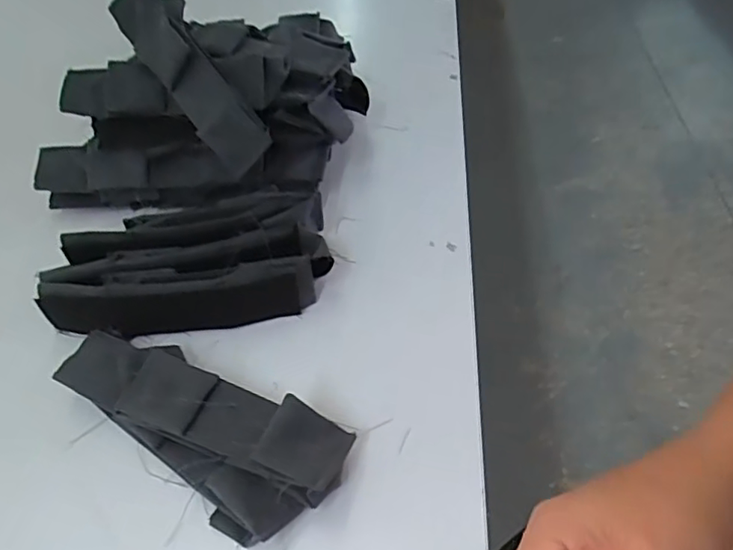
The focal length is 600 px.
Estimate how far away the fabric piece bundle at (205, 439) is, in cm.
38.2
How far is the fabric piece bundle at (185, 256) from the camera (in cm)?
45.8
